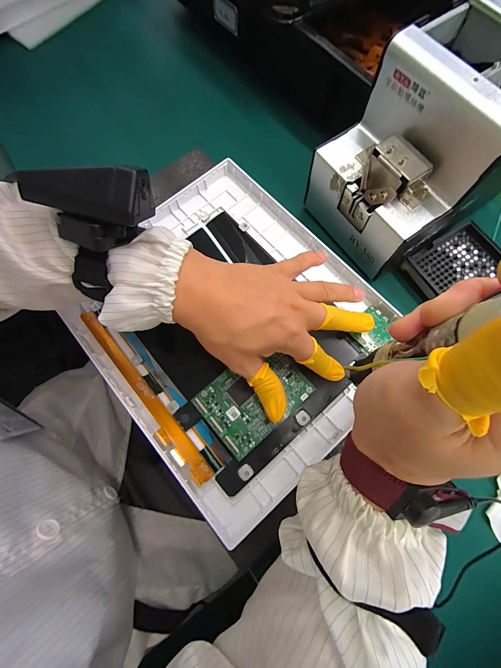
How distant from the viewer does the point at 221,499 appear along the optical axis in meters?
0.248

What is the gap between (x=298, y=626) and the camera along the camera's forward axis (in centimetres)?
15.5

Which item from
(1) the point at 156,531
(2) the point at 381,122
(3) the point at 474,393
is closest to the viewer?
(3) the point at 474,393

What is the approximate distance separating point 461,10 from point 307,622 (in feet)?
1.460

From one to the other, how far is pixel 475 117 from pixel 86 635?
464 millimetres

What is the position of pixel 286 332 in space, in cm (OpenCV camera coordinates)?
(2.7, -0.1, 21.5)

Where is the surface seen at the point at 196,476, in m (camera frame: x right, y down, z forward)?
(-0.045, 0.120, 0.238)

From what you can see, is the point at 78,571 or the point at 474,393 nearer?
the point at 474,393

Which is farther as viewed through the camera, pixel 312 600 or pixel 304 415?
pixel 304 415

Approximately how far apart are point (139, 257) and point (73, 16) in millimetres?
680

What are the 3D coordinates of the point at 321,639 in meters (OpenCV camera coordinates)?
(0.037, 0.161, 0.150)

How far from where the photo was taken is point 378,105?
0.837 ft

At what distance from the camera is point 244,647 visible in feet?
0.570

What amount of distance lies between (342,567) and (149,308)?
0.591ft

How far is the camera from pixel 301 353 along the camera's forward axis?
0.751 ft

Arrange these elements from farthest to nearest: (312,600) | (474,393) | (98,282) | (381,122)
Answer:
1. (381,122)
2. (98,282)
3. (312,600)
4. (474,393)

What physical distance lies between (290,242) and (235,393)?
0.587 ft

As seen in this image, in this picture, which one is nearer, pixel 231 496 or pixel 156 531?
pixel 231 496

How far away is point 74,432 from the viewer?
439 mm

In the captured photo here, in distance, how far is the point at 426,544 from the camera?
0.479ft

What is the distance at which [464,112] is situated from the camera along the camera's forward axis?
203mm

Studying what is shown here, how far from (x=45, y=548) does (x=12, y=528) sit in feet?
0.117

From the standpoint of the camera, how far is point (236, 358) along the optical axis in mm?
219
